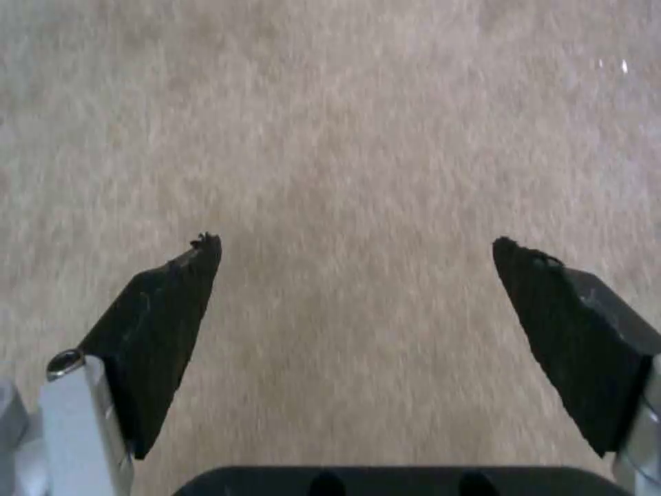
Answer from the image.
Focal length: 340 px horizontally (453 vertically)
Looking at this photo, is the spot at pixel 87,271 or the spot at pixel 642,211 farther from where the picture was taken?
[A] the spot at pixel 87,271
[B] the spot at pixel 642,211
Answer: [B] the spot at pixel 642,211
How much distance separates the camera from the spot at pixel 166,108?
[A] 15.0 cm
[B] 28.1 cm
Answer: [B] 28.1 cm
Say the depth of the spot at pixel 451,41.
[A] 34.2 cm
[B] 68.3 cm
[C] 272.2 cm
[D] 136.4 cm
Answer: [A] 34.2 cm
